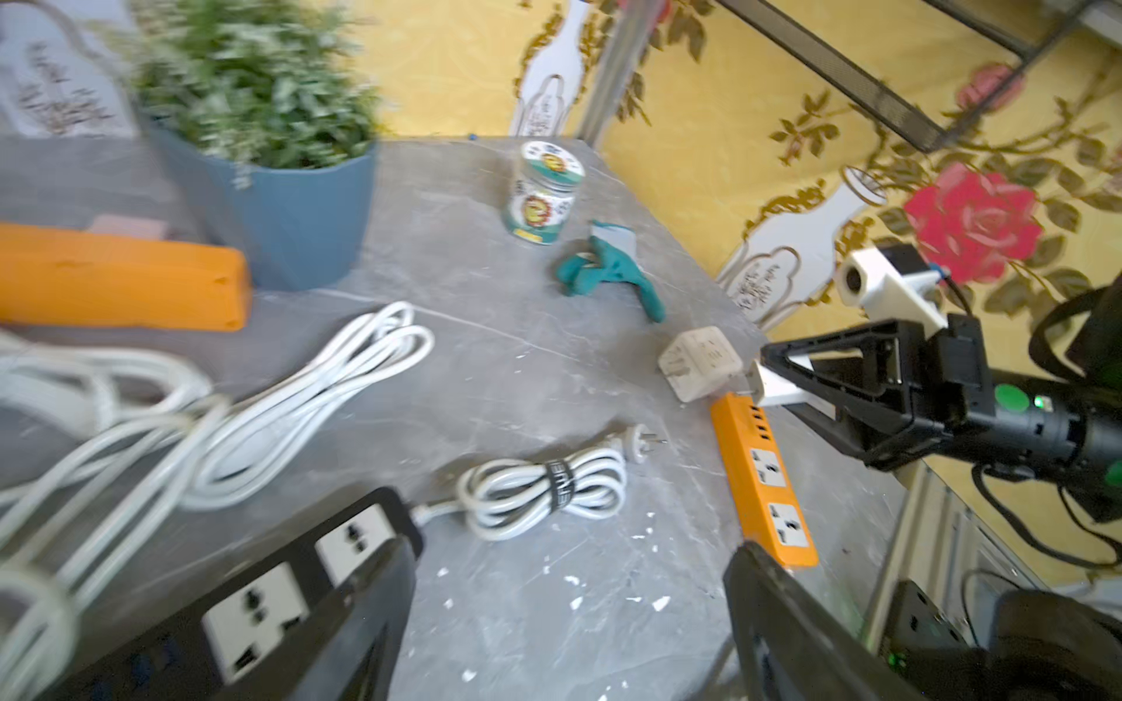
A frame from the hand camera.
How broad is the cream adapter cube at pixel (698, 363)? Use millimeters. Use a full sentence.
The span of the cream adapter cube at pixel (698, 363) from edge to edge is 77 millimeters.
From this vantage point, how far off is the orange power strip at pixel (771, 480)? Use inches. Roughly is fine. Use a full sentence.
The orange power strip at pixel (771, 480) is at a depth of 15 inches.
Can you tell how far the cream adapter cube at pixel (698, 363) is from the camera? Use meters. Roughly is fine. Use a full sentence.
The cream adapter cube at pixel (698, 363) is at a depth of 0.40 meters.
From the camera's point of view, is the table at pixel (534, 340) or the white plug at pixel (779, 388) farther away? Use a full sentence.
Out of the white plug at pixel (779, 388) and the table at pixel (534, 340), the one further from the camera is the table.
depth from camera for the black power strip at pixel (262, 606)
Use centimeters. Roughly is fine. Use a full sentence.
The distance from the camera to the black power strip at pixel (262, 606) is 20 centimeters.
